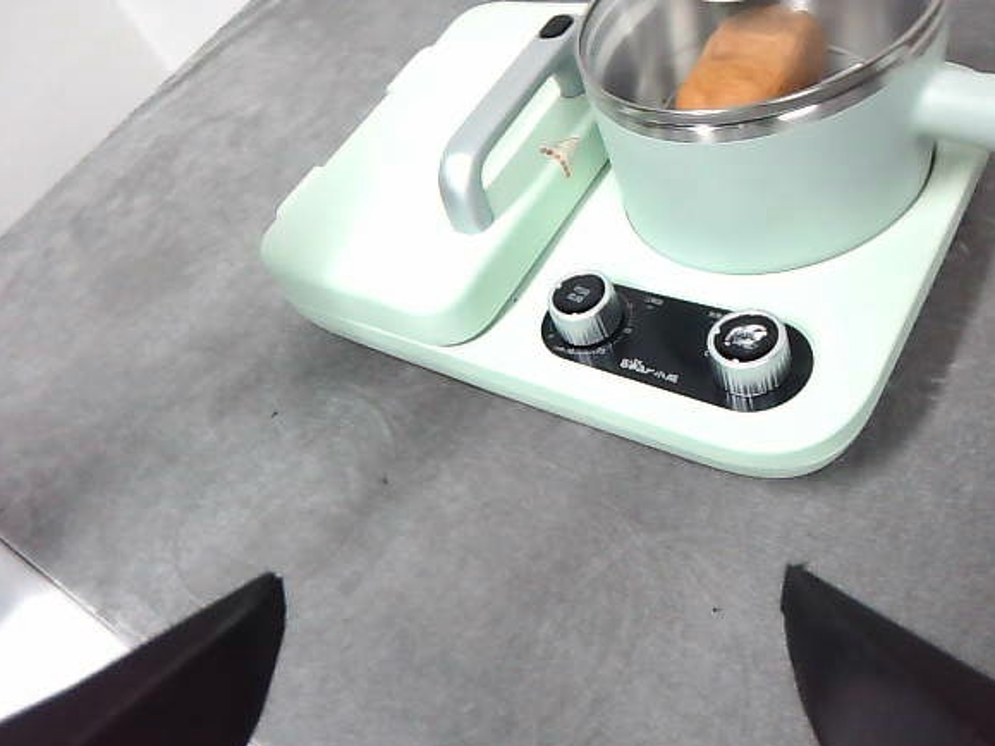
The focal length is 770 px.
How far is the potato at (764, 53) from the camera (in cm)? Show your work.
Physical size ≈ 6.5 cm
Opposite edges: (685, 75), (823, 38)
Apparent size = √((823 − 685)² + (75 − 38)²) = 143 px
Depth = focal length × physical size / apparent size = 770 × 6.5 / 143 = 35.0 cm
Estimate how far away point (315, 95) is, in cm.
73.0
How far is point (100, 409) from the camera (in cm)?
56.0
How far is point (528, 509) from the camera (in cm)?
40.4
